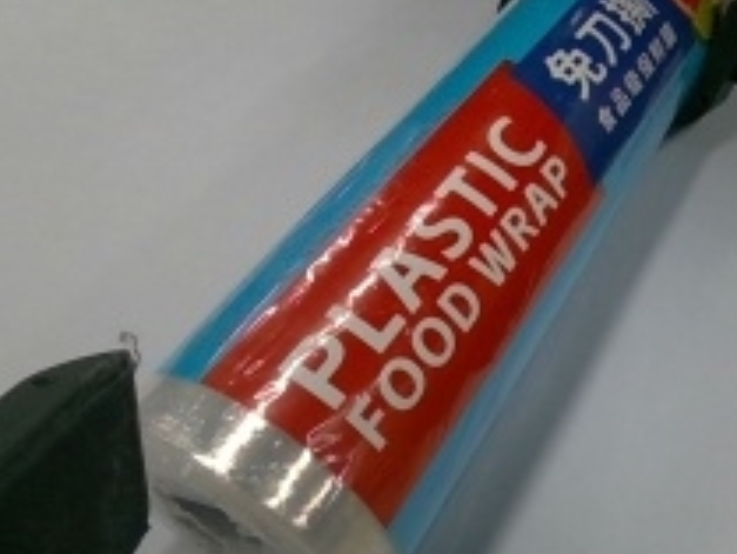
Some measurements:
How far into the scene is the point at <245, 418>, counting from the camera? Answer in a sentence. It's about 0.136m away.
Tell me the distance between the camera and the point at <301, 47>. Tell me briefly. Roughly 0.310m.
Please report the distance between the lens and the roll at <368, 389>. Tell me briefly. 0.143m or so.
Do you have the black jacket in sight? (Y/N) N
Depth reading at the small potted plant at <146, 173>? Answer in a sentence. This image doesn't seem to have a small potted plant in it.
